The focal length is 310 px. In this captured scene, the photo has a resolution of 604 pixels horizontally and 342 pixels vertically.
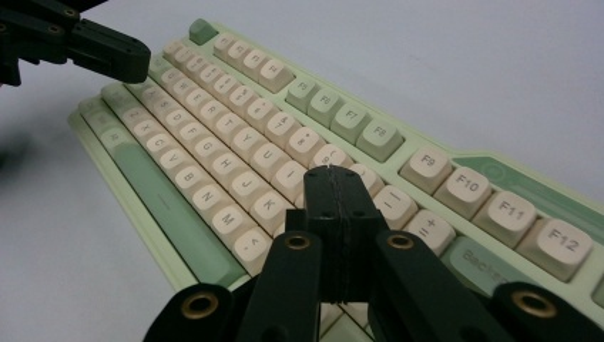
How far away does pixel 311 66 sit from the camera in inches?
10.16

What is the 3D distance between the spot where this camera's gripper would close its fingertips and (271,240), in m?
0.047

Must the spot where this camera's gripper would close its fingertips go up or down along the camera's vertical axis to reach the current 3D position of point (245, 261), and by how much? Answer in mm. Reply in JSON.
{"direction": "down", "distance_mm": 33}

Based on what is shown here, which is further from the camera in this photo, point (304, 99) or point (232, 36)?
point (232, 36)

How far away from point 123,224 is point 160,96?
0.089 meters

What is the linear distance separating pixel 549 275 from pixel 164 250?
164 mm

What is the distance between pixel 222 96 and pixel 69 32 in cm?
9.1

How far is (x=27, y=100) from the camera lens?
0.289 metres

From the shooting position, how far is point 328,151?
158 mm

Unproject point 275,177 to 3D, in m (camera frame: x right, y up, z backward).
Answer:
(-0.013, -0.003, -0.159)

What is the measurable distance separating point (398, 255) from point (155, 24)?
38.1 cm

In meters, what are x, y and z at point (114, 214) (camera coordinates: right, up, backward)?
(-0.120, -0.028, -0.197)

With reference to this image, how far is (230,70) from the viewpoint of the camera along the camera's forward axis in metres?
0.220

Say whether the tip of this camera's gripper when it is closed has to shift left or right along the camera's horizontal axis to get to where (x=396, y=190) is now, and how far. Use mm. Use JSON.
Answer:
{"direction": "right", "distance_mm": 34}

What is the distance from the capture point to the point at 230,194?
0.534ft

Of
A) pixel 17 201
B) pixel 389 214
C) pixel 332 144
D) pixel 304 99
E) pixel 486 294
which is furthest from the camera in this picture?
pixel 17 201

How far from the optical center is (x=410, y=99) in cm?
21.9

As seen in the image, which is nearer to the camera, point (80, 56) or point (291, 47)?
point (80, 56)

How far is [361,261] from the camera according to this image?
75 mm

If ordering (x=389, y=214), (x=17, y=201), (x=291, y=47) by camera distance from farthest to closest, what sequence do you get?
(x=291, y=47), (x=17, y=201), (x=389, y=214)

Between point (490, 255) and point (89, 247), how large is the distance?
0.695 ft

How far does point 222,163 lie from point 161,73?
11.0cm

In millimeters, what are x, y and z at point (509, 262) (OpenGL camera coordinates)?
(81, -36, -120)

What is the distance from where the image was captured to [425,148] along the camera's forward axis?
0.476 feet

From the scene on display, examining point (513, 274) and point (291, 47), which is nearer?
point (513, 274)

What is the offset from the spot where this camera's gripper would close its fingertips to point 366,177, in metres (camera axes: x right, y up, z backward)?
(0.022, 0.003, -0.033)

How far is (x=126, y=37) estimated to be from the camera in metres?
0.188
